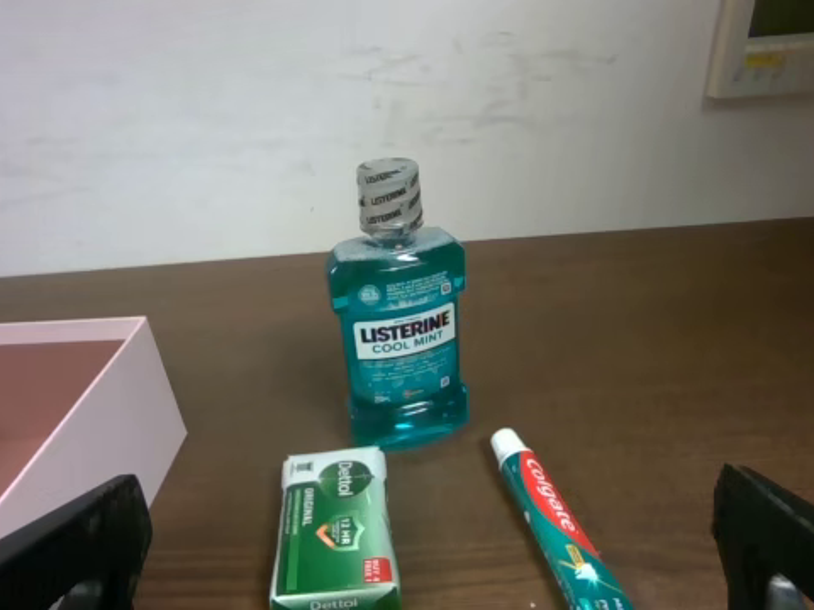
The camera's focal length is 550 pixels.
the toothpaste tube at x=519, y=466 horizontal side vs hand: right
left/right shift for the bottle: 0.010 m left
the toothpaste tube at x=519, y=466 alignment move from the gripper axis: 0.059 m right, 0.136 m down
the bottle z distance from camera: 0.286 m
